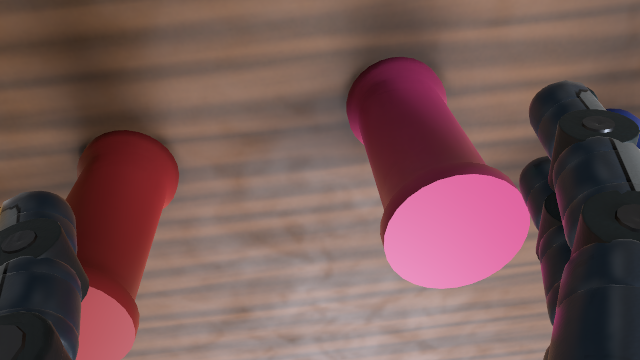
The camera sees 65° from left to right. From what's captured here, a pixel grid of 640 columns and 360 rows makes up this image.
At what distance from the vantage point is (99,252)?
23.4 centimetres

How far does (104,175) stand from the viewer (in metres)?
0.281

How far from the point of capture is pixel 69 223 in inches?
4.37

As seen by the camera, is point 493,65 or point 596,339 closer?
point 596,339

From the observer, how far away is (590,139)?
0.294ft

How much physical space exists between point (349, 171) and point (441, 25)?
0.364 feet

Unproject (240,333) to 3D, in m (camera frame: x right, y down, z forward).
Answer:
(-0.067, 0.130, 0.428)

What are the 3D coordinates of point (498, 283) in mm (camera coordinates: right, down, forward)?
(148, 86, 419)

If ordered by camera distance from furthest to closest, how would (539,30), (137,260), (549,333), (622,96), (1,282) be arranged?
(549,333) > (622,96) > (539,30) > (137,260) > (1,282)

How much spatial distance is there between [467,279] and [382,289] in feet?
0.626

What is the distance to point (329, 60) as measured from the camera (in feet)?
0.986

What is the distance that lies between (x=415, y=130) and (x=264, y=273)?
20.1 centimetres

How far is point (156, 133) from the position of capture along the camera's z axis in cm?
31.8

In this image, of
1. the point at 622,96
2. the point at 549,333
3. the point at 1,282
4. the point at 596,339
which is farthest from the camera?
the point at 549,333

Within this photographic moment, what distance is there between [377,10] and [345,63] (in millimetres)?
35

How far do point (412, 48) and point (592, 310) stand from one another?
0.851 feet

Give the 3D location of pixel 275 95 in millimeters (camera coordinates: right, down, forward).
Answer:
(-27, -52, 310)

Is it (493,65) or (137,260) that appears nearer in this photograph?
(137,260)

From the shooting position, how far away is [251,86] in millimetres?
306

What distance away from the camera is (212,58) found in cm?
29.4

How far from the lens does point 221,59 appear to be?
11.62 inches

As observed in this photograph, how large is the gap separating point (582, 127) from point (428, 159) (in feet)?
0.404

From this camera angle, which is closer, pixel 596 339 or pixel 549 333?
pixel 596 339
